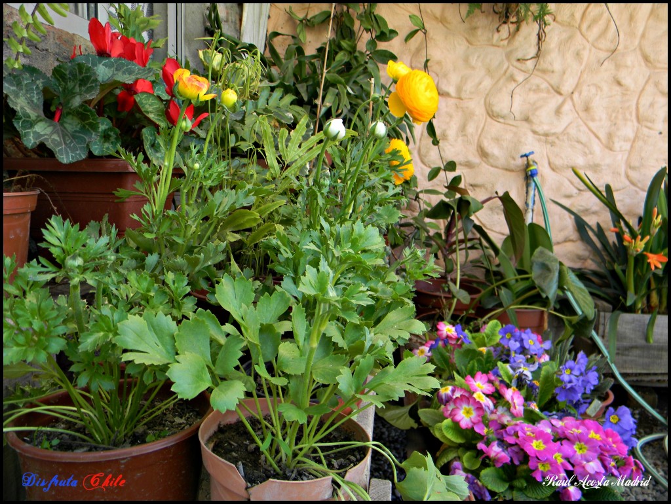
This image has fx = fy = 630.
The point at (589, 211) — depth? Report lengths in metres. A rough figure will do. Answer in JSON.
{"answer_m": 1.9}

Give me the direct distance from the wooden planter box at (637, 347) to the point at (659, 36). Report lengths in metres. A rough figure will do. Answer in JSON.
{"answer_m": 0.9}

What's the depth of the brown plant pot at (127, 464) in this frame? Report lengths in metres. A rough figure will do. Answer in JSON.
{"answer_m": 0.7}

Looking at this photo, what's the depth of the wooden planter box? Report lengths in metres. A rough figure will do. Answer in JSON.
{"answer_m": 1.6}

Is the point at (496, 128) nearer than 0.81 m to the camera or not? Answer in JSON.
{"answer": false}

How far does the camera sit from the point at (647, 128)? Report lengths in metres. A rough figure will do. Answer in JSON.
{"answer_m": 1.9}

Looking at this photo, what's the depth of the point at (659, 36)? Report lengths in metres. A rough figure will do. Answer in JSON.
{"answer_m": 1.8}

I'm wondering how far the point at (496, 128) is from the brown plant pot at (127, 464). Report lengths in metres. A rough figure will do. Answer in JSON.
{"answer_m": 1.5}

